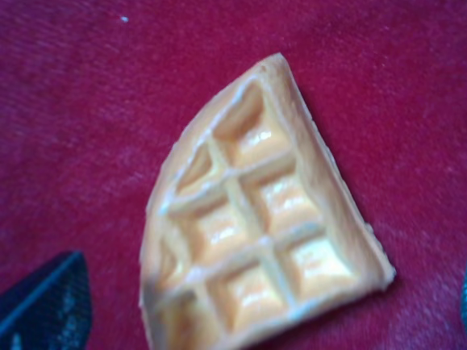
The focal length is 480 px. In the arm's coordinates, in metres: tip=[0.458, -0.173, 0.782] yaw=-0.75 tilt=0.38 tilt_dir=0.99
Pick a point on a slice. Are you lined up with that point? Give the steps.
Slice: pixel (253, 214)
Where the gripper would land: (278, 257)
Offset right in the picture ~ -0.008 m
Offset up in the picture ~ 0.013 m
Picture right, in the arm's axes = (cos(yaw), sin(yaw)) = (cos(-0.75), sin(-0.75)) = (0.732, -0.682)
Picture up, in the arm's axes = (-sin(yaw), cos(yaw)) = (0.682, 0.732)
Move = offset right * picture right + offset up * picture up = -0.008 * (0.732, -0.682) + 0.013 * (0.682, 0.732) = (0.003, 0.015) m
Target = tip + move = (0.458, -0.173) + (0.003, 0.015) = (0.461, -0.158) m
Length of the move = sqrt(0.003**2 + 0.015**2) = 0.015 m
Lined up (within 0.02 m)? 0.015 < 0.02, so yes
